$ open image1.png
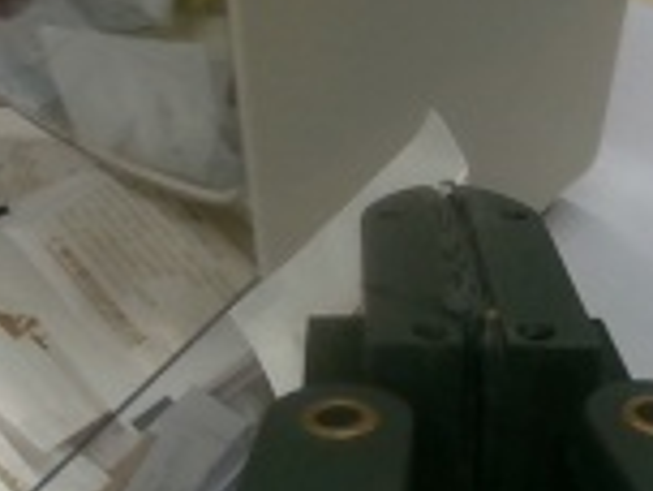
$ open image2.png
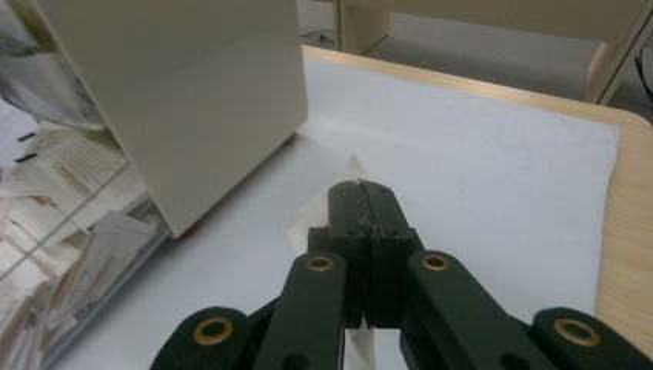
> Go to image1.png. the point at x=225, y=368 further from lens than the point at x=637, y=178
no
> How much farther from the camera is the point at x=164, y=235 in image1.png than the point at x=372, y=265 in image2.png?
14.8cm
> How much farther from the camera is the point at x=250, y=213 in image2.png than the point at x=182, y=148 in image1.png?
7.4cm
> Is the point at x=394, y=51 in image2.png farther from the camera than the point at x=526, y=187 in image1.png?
yes
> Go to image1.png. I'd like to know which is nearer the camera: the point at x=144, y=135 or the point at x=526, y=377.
the point at x=526, y=377
